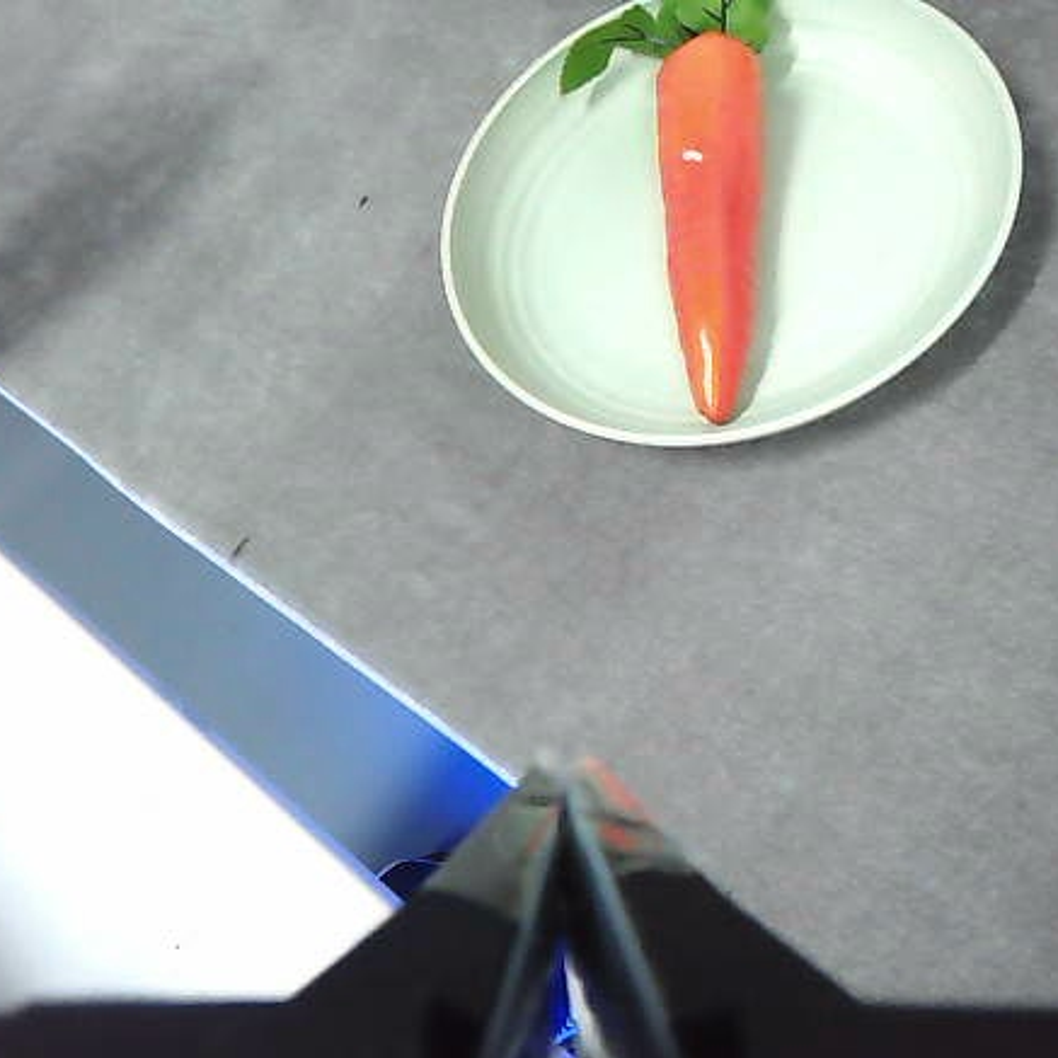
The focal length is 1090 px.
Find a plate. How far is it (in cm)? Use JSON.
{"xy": [894, 127], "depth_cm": 39.0}
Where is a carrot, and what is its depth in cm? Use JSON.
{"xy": [705, 42], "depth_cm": 38.0}
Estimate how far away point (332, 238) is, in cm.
45.5
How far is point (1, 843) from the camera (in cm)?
38.8
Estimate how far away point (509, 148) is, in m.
0.435
